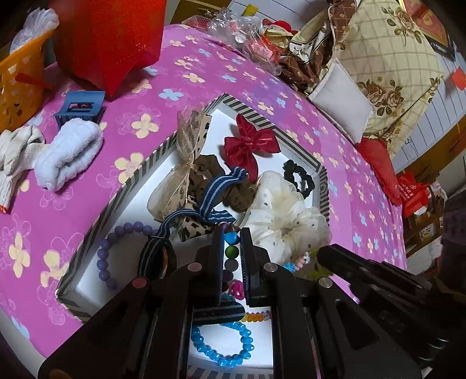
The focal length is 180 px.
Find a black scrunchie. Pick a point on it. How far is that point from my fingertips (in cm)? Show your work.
Where the fingertips would meet: at (230, 237), depth: about 13.1 cm
Black scrunchie: at (300, 178), depth: about 28.6 cm
Forward = object depth - fingertip depth = 28.6 - 13.1 = 15.5 cm
Right of the fingertips: about 11.8 cm
Down from the fingertips: about -5.6 cm
Total distance = sqrt(forward^2 + right^2 + down^2) = sqrt(15.5^2 + 11.8^2 + (-5.6)^2) = 20.3 cm
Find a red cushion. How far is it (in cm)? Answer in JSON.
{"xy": [379, 166], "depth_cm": 68.1}
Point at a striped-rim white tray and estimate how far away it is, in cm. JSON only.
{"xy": [140, 172], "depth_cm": 14.4}
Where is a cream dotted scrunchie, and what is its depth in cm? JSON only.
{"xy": [285, 216], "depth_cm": 19.7}
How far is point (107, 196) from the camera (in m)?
0.147
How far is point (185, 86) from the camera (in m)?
0.286
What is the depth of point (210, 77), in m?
0.342
